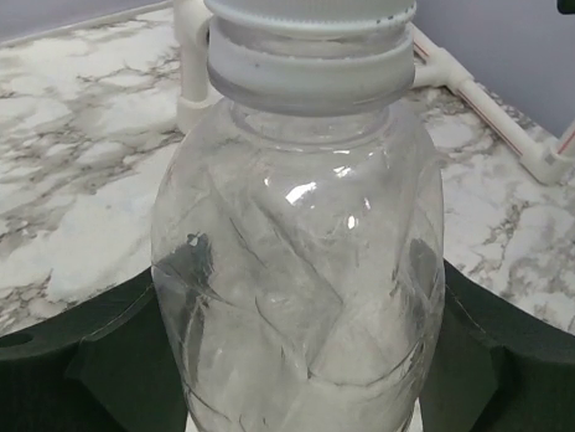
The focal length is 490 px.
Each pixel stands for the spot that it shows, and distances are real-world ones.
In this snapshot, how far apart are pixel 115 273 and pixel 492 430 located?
374mm

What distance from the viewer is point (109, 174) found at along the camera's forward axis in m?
0.463

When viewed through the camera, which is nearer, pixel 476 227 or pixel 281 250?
pixel 281 250

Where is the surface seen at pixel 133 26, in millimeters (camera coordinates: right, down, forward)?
(-191, -236, 608)

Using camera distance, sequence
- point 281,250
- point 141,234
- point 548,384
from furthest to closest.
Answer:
point 141,234 > point 281,250 > point 548,384

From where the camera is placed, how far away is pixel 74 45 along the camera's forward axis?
567 mm

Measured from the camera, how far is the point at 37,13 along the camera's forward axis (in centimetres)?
56.8

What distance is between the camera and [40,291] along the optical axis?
0.385m

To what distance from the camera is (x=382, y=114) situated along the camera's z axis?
7.0 cm

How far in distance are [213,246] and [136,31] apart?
23.63 inches

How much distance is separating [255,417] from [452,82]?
0.634 meters

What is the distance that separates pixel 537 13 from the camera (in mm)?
612

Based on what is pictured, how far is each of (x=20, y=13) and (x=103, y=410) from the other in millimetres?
602

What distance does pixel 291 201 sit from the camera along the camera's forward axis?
70mm

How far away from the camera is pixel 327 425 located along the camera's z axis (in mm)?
82

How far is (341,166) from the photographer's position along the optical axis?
2.76 inches

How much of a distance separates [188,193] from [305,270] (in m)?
0.025

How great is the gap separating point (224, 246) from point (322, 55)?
32mm

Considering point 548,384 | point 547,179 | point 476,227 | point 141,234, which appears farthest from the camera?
point 547,179

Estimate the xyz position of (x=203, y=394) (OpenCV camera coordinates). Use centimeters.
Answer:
(-1.5, 3.2, 8.9)

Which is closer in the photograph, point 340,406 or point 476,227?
point 340,406

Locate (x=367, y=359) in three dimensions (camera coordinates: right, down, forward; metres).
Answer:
(0.013, 0.022, 0.076)

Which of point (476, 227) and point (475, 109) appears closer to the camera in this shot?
point (476, 227)
